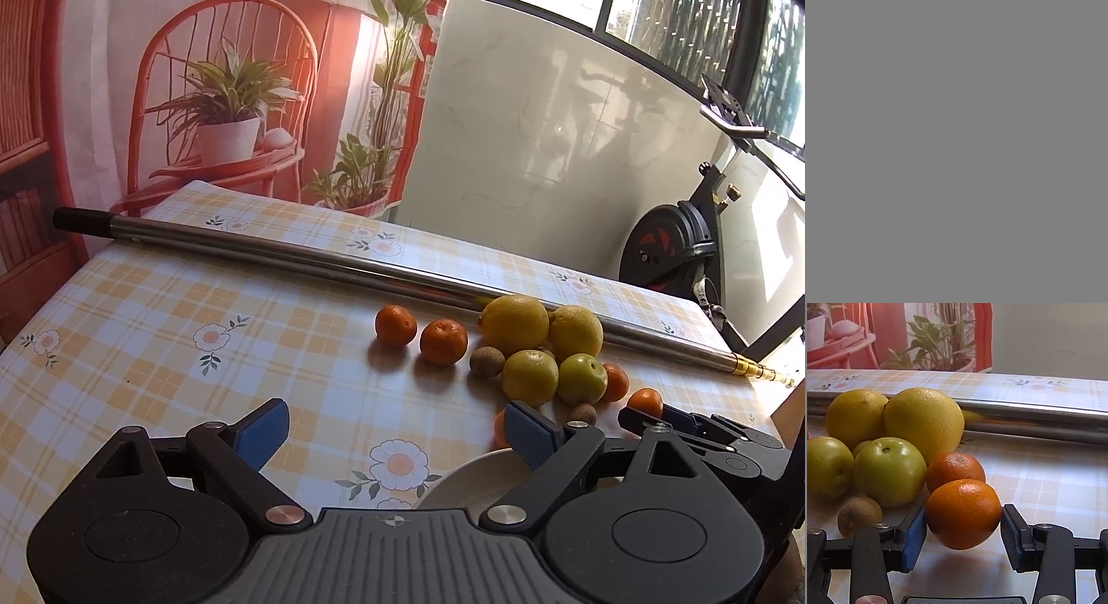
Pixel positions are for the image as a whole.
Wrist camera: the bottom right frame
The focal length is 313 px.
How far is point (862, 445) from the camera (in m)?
0.226
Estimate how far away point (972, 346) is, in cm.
113.0
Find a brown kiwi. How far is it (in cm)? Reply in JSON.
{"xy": [859, 515], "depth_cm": 17.2}
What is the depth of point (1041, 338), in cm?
124.9
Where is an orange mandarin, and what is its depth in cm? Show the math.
Pixel: (963, 512)
Opposite edges: (930, 530), (997, 496)
Size in the image = sqrt((997 - 930)^2 + (530 - 496)^2) = 75 px
Physical size ≈ 3.3 cm
Distance from the camera = focal length * physical size / size in the image = 313 * 3.3 / 75 = 13.8 cm
